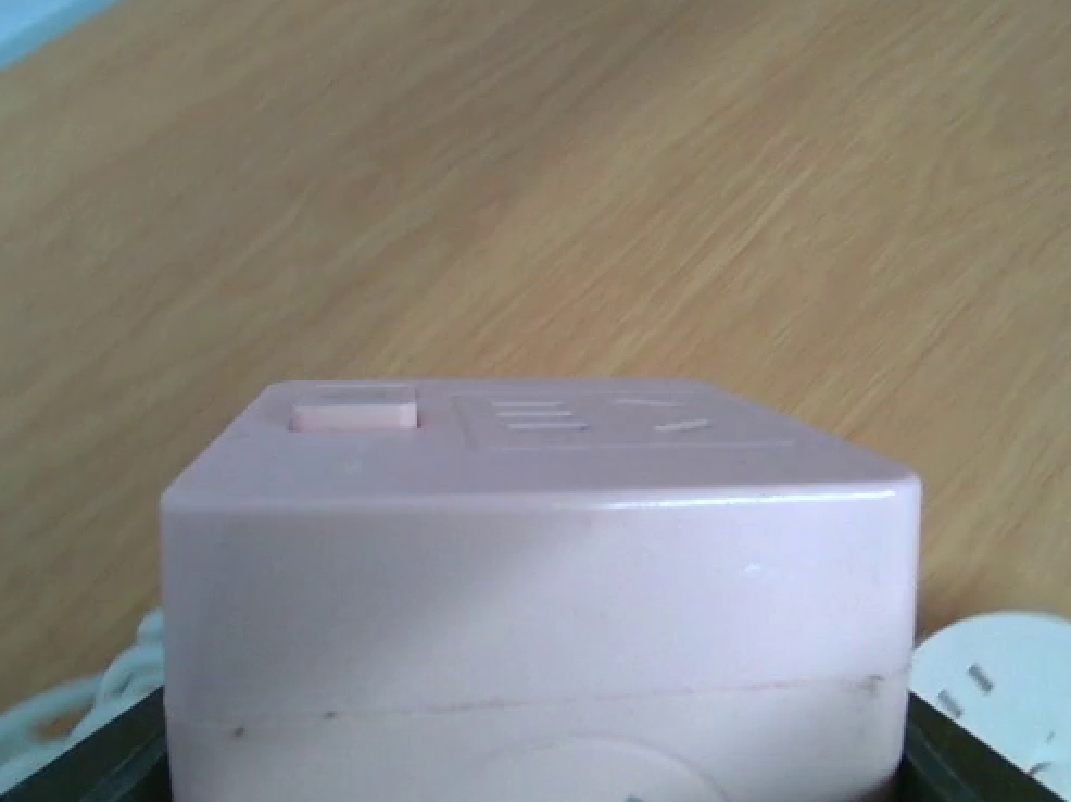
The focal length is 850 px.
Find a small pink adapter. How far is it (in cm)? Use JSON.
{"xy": [542, 659], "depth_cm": 6.0}
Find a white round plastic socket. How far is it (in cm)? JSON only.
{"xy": [1043, 687], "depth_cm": 24.3}
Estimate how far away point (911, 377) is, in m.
0.32
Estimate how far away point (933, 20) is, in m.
0.40
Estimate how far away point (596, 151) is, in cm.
36.8
